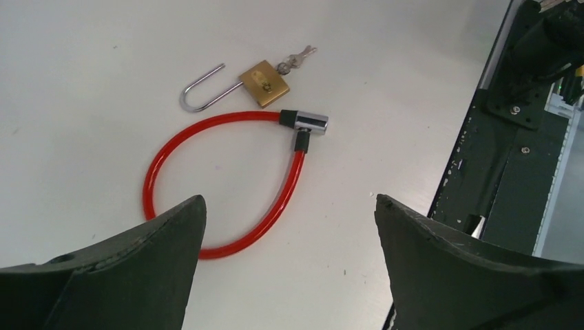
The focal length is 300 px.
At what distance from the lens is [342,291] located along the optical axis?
33.7 cm

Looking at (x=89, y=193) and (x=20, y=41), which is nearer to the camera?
(x=89, y=193)

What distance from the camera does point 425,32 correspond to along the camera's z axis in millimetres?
428

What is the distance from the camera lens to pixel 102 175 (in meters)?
0.373

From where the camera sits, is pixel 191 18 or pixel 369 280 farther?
pixel 191 18

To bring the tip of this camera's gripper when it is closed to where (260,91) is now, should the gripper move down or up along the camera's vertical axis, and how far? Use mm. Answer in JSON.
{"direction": "up", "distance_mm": 116}

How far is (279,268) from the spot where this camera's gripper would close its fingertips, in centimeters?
21.9

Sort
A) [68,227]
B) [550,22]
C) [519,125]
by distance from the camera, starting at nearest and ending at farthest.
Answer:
[550,22], [68,227], [519,125]

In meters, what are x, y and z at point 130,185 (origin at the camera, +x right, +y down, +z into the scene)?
(-0.205, 0.025, 0.370)

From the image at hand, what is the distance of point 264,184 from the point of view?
1.213ft

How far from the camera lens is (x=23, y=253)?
0.349m

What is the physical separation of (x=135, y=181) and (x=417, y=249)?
1.196 ft

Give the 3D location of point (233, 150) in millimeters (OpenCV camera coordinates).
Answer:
(-78, -21, 382)

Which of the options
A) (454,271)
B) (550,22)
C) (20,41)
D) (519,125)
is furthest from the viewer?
(20,41)

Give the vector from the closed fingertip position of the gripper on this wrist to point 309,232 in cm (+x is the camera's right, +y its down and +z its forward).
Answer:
(2.1, 6.1, 20.5)

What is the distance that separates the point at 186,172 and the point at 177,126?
0.066m

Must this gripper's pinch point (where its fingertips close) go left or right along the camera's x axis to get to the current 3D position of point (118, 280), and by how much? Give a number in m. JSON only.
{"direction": "left", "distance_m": 0.043}

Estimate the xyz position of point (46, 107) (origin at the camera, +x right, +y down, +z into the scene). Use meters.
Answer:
(-0.337, -0.080, 0.399)

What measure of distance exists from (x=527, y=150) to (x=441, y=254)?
39.0 cm

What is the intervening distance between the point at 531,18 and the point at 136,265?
22.50 inches

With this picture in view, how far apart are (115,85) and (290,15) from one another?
268 millimetres

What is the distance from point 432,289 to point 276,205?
27.7cm

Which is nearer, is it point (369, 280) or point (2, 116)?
point (369, 280)

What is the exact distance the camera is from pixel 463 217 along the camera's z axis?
0.356 m

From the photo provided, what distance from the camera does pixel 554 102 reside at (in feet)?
1.295

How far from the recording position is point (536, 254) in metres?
0.343

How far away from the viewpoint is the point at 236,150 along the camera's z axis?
0.382m
